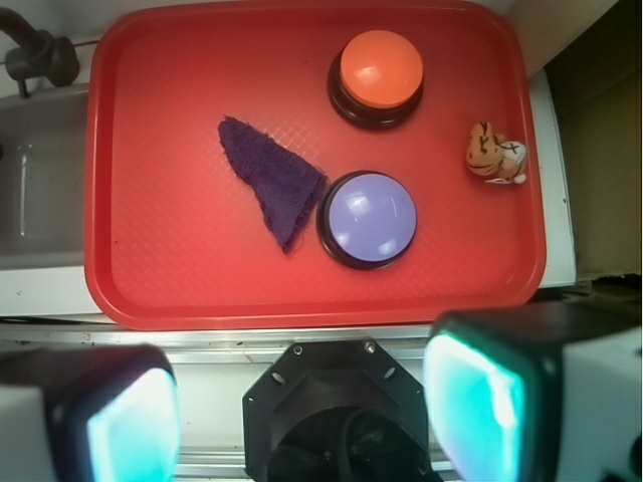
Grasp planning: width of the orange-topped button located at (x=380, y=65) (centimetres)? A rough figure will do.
Side to side, the width of the orange-topped button located at (x=380, y=65) is about 7 cm.

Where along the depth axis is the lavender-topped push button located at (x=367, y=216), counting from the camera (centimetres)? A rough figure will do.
From the lens, the lavender-topped push button located at (x=367, y=216) is about 27 cm away.

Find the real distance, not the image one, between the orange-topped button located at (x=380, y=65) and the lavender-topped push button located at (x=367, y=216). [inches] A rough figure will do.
Straight-line distance, the orange-topped button located at (x=380, y=65) to the lavender-topped push button located at (x=367, y=216): 5 in.

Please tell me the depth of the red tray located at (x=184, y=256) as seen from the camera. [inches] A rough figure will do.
Relative to the camera, the red tray located at (x=184, y=256) sits at a depth of 12 in.

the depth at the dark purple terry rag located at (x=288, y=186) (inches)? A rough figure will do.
In this image, the depth of the dark purple terry rag located at (x=288, y=186) is roughly 11 in.

